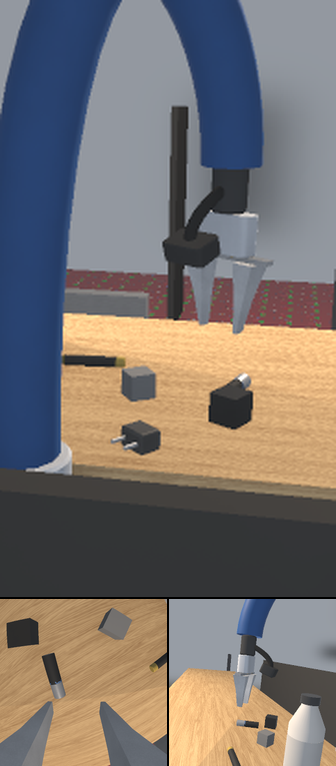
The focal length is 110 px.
Operator: How far is the battery located at [53, 675] from me, looking through this camera?
[a] 0.31 metres
[b] 0.07 metres
[c] 0.15 metres
[d] 0.63 metres
Robot: c
Operator: Can you tell how far point [125, 627] is from the camera?
[a] 0.24 metres
[b] 0.48 metres
[c] 0.12 metres
[d] 0.06 metres
Robot: c
Operator: Let me check the distance from the cube located at [114, 624] to the battery located at [53, 675].
[a] 0.16 metres
[b] 0.10 metres
[c] 0.04 metres
[d] 0.07 metres
Robot: b
Operator: How much depth separates the cube located at [114, 624] from the marker located at [165, 657]?
[a] 0.04 metres
[b] 0.02 metres
[c] 0.07 metres
[d] 0.13 metres
Robot: a
Operator: Of point [126, 622] and point [154, 736], which sits deeper in the scene?
[a] point [126, 622]
[b] point [154, 736]
Robot: b
